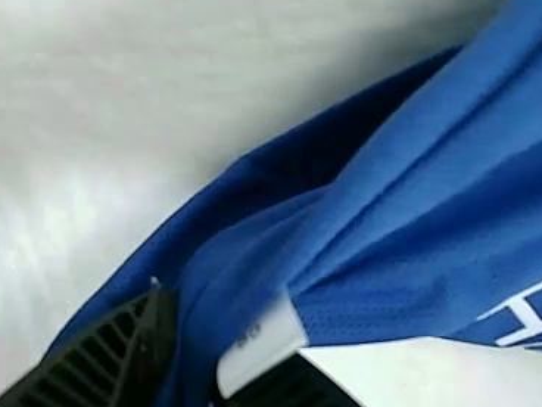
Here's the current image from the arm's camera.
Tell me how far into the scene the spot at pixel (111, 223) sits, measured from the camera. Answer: approx. 17.6 cm
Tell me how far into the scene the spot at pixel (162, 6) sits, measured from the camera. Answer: approx. 15.5 cm
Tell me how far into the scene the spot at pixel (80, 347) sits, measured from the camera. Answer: approx. 10.9 cm
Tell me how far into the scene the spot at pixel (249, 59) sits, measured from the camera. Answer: approx. 16.2 cm
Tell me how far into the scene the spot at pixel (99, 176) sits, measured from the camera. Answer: approx. 17.1 cm
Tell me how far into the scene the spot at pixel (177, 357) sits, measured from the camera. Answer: approx. 12.2 cm
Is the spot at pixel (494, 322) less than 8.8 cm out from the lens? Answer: no
